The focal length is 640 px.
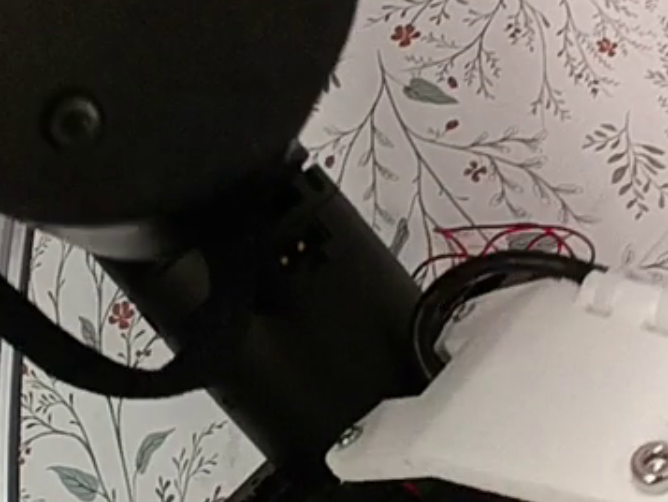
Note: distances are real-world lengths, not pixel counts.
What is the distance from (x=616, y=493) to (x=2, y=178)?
0.081m

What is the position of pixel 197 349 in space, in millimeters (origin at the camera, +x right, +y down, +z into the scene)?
(-28, 20, 127)

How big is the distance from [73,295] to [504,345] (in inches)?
11.71

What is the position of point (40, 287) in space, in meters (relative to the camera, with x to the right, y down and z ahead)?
(-0.174, 0.020, 0.351)

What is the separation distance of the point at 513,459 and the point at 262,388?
0.202 ft

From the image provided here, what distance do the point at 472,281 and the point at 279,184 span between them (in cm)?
4.6

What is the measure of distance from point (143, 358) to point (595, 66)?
309 mm

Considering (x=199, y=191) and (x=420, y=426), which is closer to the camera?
(x=199, y=191)

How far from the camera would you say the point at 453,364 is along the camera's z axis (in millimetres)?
115

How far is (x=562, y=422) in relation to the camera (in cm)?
8.6

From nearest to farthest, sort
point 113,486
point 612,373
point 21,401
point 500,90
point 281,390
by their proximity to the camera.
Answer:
point 612,373 → point 281,390 → point 113,486 → point 21,401 → point 500,90

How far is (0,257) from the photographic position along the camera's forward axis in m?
0.366

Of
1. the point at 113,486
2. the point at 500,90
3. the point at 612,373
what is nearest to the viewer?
the point at 612,373

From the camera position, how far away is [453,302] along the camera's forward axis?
0.135m

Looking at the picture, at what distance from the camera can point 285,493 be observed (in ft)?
0.456

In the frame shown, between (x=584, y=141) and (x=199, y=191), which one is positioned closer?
(x=199, y=191)

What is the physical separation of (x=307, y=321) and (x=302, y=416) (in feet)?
0.067

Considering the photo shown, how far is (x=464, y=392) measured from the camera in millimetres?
102

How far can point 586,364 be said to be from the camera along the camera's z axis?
9.2cm

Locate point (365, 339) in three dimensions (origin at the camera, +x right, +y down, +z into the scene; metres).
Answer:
(0.007, 0.018, 0.132)

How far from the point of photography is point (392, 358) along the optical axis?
133 millimetres

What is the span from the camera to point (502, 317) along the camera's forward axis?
0.117 metres

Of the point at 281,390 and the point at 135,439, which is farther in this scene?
the point at 135,439
